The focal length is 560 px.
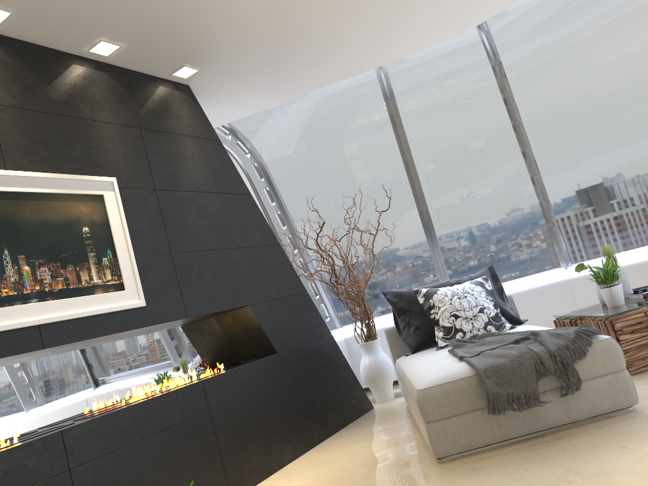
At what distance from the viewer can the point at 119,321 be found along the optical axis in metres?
3.17

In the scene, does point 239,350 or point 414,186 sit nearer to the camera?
point 239,350

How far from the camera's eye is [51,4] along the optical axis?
2.96 metres

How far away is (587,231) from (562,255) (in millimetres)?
358

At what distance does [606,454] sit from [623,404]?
58 centimetres

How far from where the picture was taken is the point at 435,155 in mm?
6086

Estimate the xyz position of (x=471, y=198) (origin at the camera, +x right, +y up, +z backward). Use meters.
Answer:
(1.62, 0.49, -6.14)

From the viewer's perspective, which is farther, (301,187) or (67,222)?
(301,187)

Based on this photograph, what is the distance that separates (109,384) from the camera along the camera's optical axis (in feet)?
11.2

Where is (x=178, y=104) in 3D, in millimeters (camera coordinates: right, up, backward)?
(-1068, 1017, -4127)

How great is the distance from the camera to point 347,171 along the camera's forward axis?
6.26 m

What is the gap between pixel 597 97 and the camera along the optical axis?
17.5 feet

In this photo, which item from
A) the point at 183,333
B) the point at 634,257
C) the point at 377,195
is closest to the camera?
the point at 183,333

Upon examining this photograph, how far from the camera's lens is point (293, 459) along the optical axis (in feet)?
13.2

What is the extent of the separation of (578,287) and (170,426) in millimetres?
4184

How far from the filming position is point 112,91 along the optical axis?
363 cm

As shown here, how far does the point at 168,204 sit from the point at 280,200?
2.74 meters

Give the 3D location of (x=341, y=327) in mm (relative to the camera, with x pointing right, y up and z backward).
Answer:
(204, -993, -6595)

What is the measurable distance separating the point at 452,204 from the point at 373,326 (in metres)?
1.68

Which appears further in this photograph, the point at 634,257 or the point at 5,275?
the point at 634,257

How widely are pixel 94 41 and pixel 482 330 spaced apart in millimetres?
3306

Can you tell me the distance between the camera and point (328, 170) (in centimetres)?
629

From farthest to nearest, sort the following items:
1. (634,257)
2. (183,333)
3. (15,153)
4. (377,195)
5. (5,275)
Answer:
(377,195), (634,257), (183,333), (15,153), (5,275)
